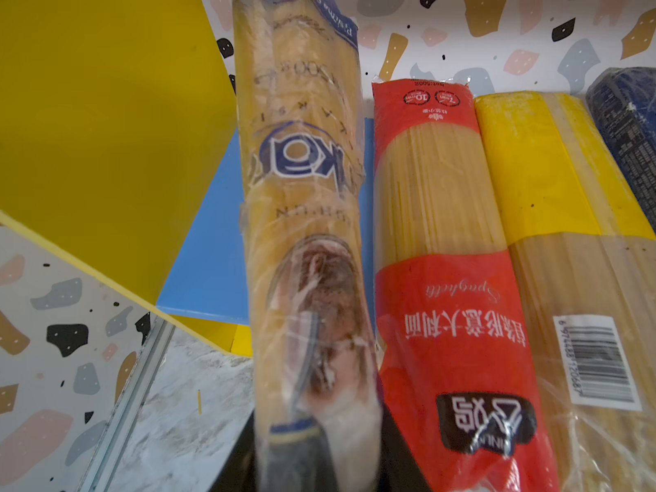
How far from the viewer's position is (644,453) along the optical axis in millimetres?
105

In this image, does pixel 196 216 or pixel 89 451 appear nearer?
pixel 196 216

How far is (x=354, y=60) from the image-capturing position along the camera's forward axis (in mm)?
157

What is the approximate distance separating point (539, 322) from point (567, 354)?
0.017 m

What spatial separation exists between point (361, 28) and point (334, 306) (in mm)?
359

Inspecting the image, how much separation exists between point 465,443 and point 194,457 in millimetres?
272

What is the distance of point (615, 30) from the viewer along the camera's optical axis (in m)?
0.293

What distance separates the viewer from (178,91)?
200mm

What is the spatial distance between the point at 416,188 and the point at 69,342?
0.366 metres

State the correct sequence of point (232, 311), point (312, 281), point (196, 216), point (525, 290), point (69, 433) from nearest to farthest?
1. point (312, 281)
2. point (525, 290)
3. point (232, 311)
4. point (196, 216)
5. point (69, 433)

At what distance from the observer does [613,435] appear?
0.110 metres

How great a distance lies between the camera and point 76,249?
138 millimetres

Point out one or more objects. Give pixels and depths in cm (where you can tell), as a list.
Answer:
- clear spaghetti bag (301, 178)
- red bag (430, 192): 17.6 cm
- yellow side panel (67, 127): 13.0 cm

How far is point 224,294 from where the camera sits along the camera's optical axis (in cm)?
19.1

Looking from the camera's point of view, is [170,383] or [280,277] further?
[170,383]

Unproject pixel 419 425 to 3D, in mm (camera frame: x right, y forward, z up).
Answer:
(41, 120, -75)

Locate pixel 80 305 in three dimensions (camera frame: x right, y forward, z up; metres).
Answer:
(-0.266, 0.294, -0.060)

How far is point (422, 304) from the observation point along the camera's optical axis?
0.452 feet
